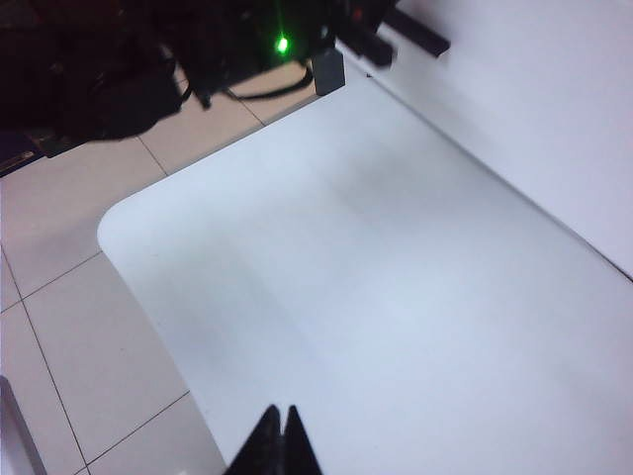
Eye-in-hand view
Q1. Estimate, in the real 3D scene, the distance from point [587, 157] to point [69, 200]. In cm, please.
A1. 162.3

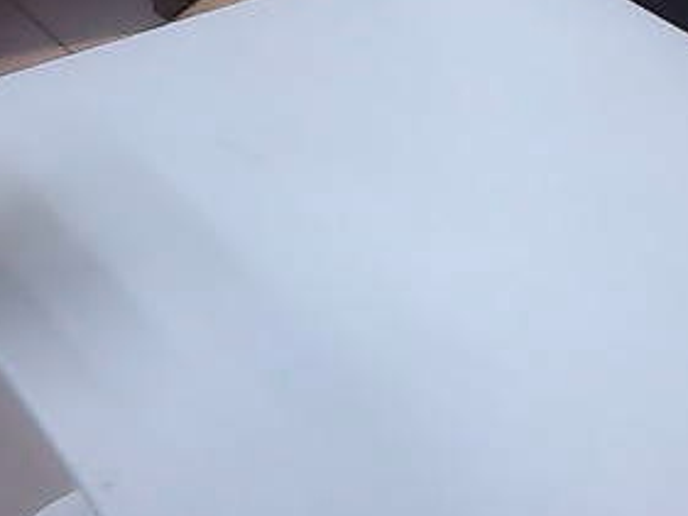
Q2. Estimate, in the real 3D scene, the distance from point [385, 480] to point [175, 402]. In cm, please.
A2. 9.8

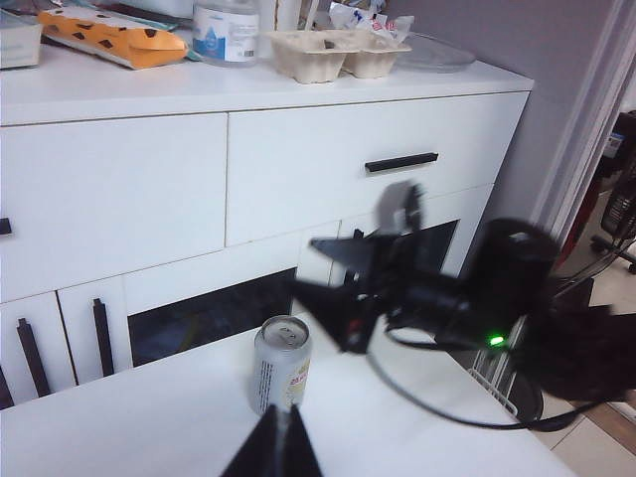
Q3. Estimate, in the real 3D scene, the distance from point [333, 443] to point [329, 104]. In cm, please.
A3. 41.7

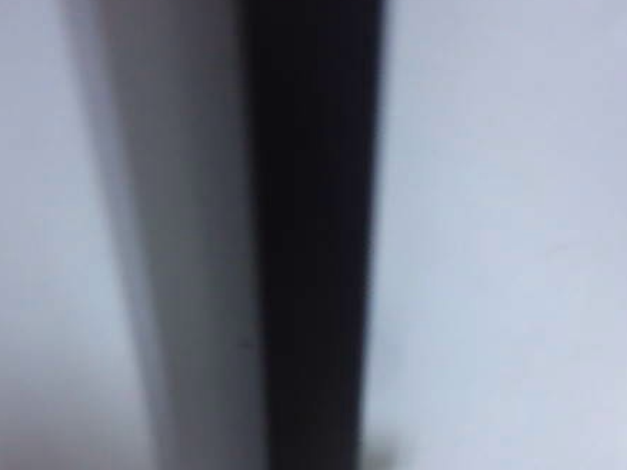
Q4. Estimate, in the real 3D scene, the distance from point [294, 392] to point [596, 337]. In cm, please.
A4. 5.5

